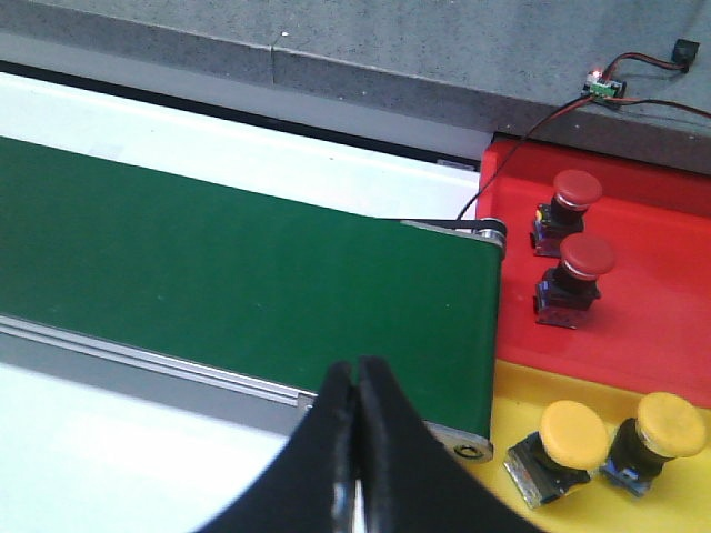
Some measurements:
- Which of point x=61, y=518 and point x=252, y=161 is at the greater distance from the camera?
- Point x=252, y=161.
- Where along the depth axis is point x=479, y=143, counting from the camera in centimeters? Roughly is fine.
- 54 cm.
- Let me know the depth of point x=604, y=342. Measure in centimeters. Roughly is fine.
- 43 cm.
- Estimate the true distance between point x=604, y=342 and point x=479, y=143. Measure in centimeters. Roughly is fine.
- 22 cm.
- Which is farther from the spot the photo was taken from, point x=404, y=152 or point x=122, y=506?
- Point x=404, y=152.
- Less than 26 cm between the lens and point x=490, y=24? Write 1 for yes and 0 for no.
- 0
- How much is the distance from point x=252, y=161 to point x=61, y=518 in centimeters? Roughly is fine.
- 34 cm.
